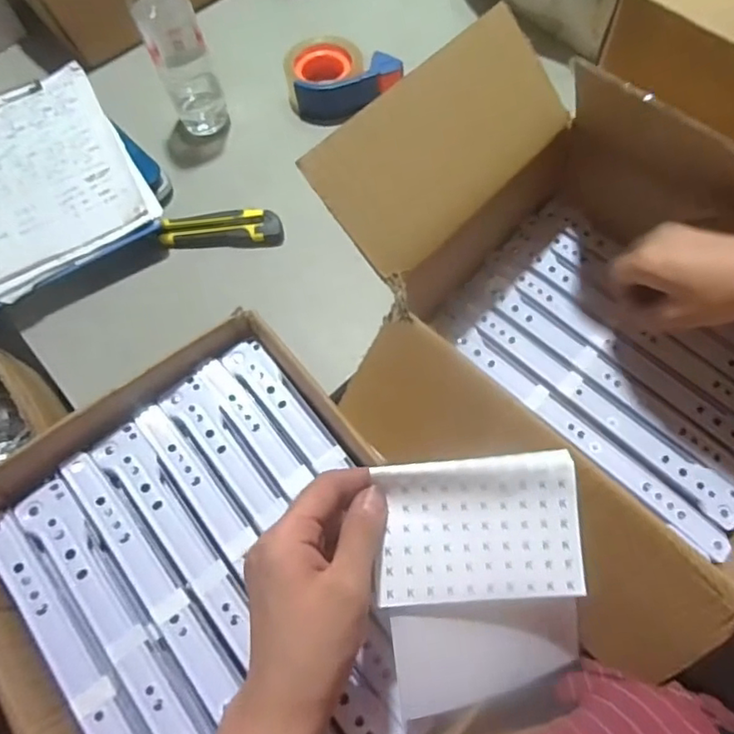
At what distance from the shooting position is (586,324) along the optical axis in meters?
0.52

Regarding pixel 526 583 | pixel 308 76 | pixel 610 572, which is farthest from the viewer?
pixel 308 76

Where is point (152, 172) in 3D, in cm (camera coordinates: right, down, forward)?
(-24.9, -23.3, 66.9)

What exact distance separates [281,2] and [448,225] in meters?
0.64

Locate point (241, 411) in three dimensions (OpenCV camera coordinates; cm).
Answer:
(-9.7, 3.1, 46.9)

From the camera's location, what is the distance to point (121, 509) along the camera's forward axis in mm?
432

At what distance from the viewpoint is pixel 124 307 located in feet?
2.15

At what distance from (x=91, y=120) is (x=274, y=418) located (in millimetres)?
488

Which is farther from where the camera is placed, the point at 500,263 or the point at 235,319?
the point at 500,263

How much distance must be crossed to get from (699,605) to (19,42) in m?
1.04

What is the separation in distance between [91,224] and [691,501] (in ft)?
2.12

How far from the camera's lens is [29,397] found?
1.859ft

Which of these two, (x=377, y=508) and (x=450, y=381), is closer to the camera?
(x=377, y=508)

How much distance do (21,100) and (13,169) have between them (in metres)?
0.13

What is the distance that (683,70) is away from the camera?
0.39m

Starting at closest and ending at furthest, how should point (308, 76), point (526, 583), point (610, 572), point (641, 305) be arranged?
point (526, 583), point (610, 572), point (641, 305), point (308, 76)

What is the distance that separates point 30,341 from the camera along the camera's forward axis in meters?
0.63

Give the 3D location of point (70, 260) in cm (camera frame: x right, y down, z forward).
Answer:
(-31.3, -11.9, 62.3)

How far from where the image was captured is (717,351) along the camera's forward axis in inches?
19.89

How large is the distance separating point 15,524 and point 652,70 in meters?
0.57

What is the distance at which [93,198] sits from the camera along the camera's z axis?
64.5 centimetres

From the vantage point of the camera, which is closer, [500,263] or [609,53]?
[609,53]

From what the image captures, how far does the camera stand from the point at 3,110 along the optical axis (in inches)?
28.42
